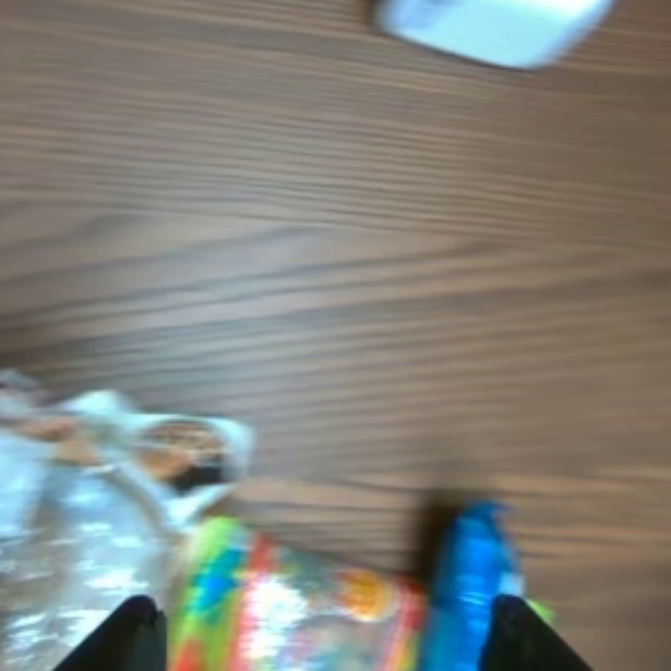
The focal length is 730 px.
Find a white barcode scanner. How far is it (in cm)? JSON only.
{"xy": [498, 16], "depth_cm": 33.5}
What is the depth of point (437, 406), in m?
0.372
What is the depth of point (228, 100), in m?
0.339
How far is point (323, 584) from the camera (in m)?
0.331
